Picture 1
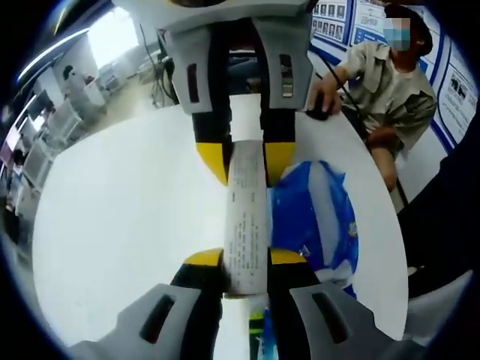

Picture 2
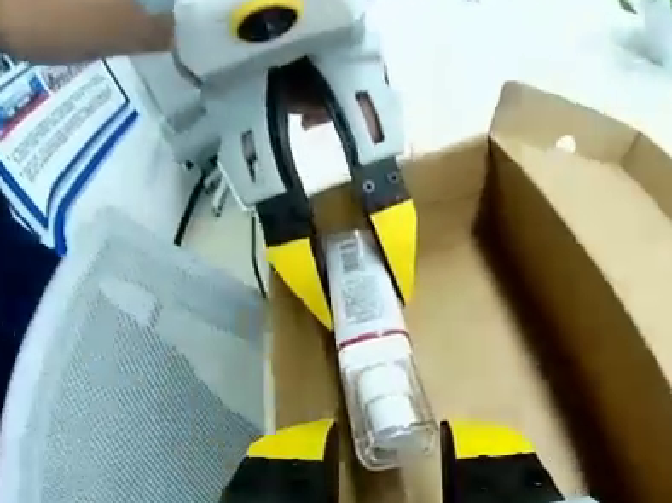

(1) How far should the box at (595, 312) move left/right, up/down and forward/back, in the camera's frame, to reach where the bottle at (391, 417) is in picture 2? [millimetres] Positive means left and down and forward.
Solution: [99, 26, -43]
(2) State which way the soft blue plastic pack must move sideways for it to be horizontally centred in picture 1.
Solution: left
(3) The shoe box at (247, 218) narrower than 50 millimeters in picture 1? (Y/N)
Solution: Y
